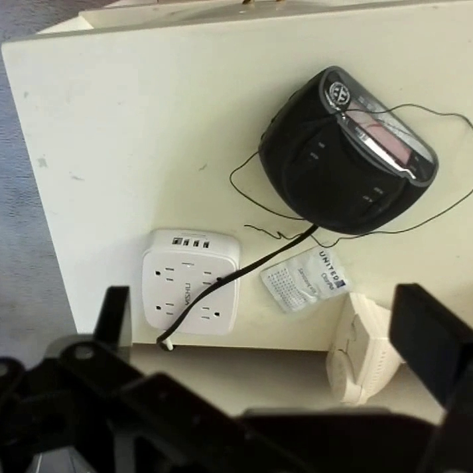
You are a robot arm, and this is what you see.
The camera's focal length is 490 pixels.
Question: Tell me the distance from the viewpoint to the white outlet box.
Answer: around 48.3 centimeters

Question: Width across the small packet, please.
Answer: around 7.8 centimeters

Question: Could you tell me how far apart the white outlet box located at (173, 263) and the small packet located at (308, 281) really are?
Answer: around 14.6 centimeters

